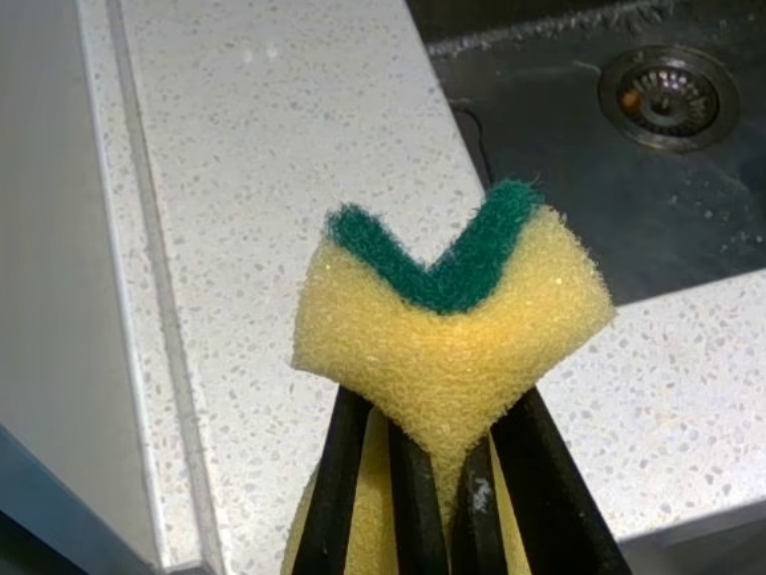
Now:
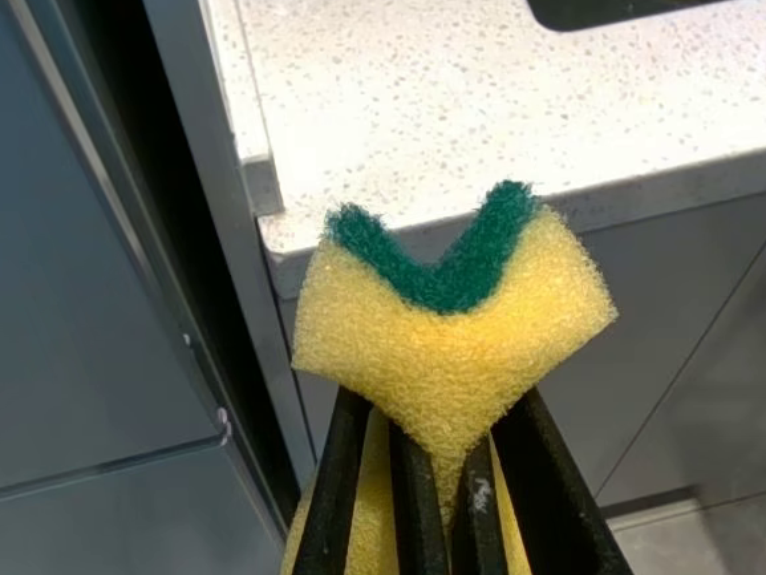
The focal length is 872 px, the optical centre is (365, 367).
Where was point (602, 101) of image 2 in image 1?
[611, 419]
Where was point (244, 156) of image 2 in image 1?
[169, 563]
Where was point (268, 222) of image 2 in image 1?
out of view
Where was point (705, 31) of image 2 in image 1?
[731, 316]
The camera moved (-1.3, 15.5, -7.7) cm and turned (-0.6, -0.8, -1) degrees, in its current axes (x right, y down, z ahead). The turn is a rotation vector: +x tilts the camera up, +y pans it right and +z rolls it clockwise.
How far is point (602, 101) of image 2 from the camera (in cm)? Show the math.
Match in image 1: (611, 419)
Lens distortion: small
With the camera's turn undone = (611, 419) rotated by (0.6, 0.8, 1) degrees = (623, 414)
Parallax in y = 414 - 101 = 313 px
Pixels from centre = 414 - 367 = 47 px
Depth = (focal length * move down - pixels from centre * move ahead) / parallax = (872 * 15.5 - 47 * (-7.7)) / 313 = (13516 - (-361.9)) / 313 = 13877.9 / 313 = 44.3 cm
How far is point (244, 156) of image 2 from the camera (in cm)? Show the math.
Match in image 1: (169, 563)
Lens distortion: small
With the camera's turn undone = (169, 563) rotated by (0.6, 0.8, 1) degrees = (179, 550)
Parallax in y = 550 - 156 = 394 px
Pixels from centre = 550 - 367 = 183 px
Depth = (focal length * move down - pixels from centre * move ahead) / parallax = (872 * 15.5 - 183 * (-7.7)) / 394 = (13516 - (-1409.1)) / 394 = 14925.1 / 394 = 37.9 cm
